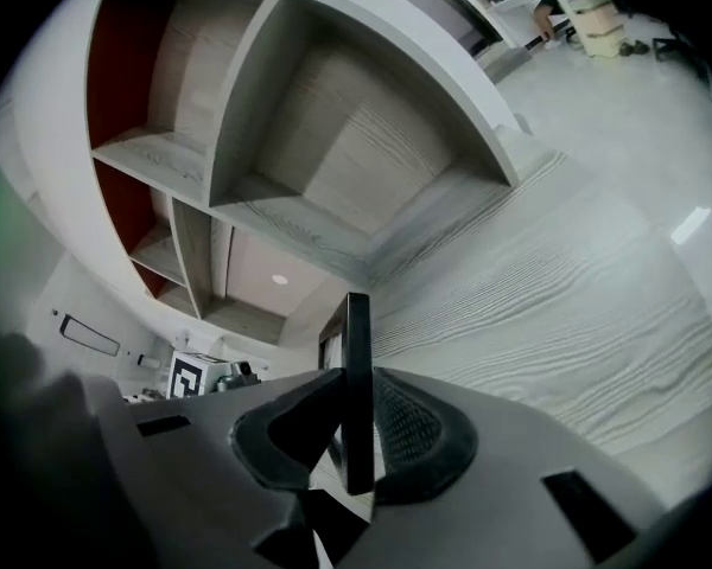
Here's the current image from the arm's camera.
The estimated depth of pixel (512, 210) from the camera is 138 mm.
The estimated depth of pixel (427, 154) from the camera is 231 mm.
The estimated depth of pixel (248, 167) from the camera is 236 mm.
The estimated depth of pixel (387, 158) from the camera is 245 mm.
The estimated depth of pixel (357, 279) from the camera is 308 mm.
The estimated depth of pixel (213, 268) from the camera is 502 mm.
